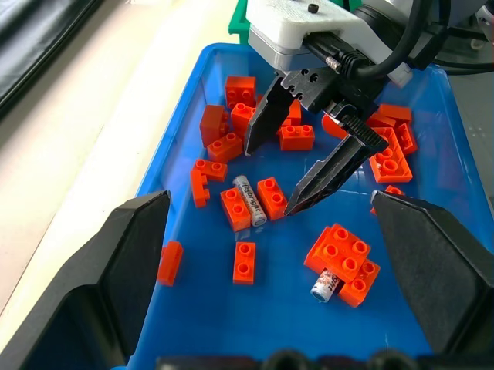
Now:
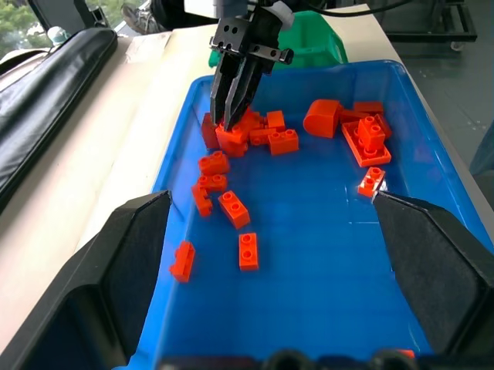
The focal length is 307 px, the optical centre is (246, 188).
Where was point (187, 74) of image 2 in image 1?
[200, 32]
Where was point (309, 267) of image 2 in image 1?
[307, 289]
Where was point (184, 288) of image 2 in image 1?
[167, 294]
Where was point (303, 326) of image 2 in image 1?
hidden
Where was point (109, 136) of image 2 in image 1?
[100, 92]
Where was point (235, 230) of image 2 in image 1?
[232, 233]
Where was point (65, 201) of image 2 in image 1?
[41, 163]
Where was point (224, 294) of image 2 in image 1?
[210, 306]
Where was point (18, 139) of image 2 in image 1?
out of view
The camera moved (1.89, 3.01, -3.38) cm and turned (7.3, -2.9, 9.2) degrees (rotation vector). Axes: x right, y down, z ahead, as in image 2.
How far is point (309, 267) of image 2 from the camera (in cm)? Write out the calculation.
Match in image 1: (307, 289)
Lens distortion: small
Corrected for the turn = (307, 289) rotated by (-7.3, 2.9, -9.2) degrees = (347, 323)
Shift in y = 323 - 267 = 56 px
Pixels from centre = 323 - 188 = 135 px
Depth = (focal length × move down - pixels from centre × move ahead) / shift = (307 × 3.01 - 135 × (-3.38)) / 56 = (924.07 - (-456.3)) / 56 = 1380.37 / 56 = 24.6 cm
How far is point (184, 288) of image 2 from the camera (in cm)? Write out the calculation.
Match in image 1: (167, 294)
Lens distortion: small
Corrected for the turn = (167, 294) rotated by (-7.3, 2.9, -9.2) degrees = (201, 349)
Shift in y = 349 - 288 = 61 px
Pixels from centre = 349 - 188 = 161 px
Depth = (focal length × move down - pixels from centre × move ahead) / shift = (307 × 3.01 - 161 × (-3.38)) / 61 = (924.07 - (-544.18)) / 61 = 1468.25 / 61 = 24.1 cm
